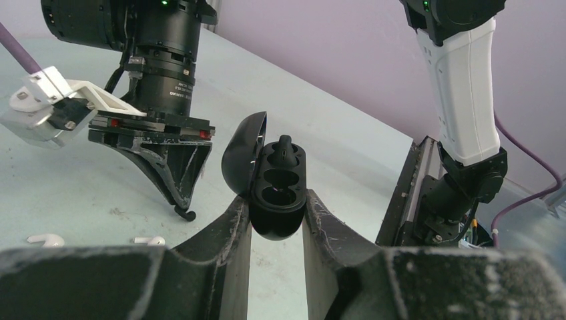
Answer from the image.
I want to know how far the spot at 103,56 is from the camera.
A. 178.4 inches
B. 88.9 inches
C. 44.3 inches
D. 22.1 inches
=> D
I'm trying to figure out how much farther back the spot at 371,166 is than the spot at 36,87. Any idea?
A. 24.2 inches
B. 15.3 inches
=> B
The spot at 431,53 from the spot at 94,225, distance?
A. 15.8 inches
B. 7.6 inches
C. 32.6 inches
=> A
How far from the camera would you say the spot at 94,225 is?
A. 5.5 inches
B. 11.6 inches
=> B
Identify whichever of the spot at 431,53 and the spot at 332,231 lies farther from the camera.
A. the spot at 431,53
B. the spot at 332,231
=> A
I'd like the distance from the camera to the spot at 53,222.
A. 11.1 inches
B. 17.8 inches
=> A
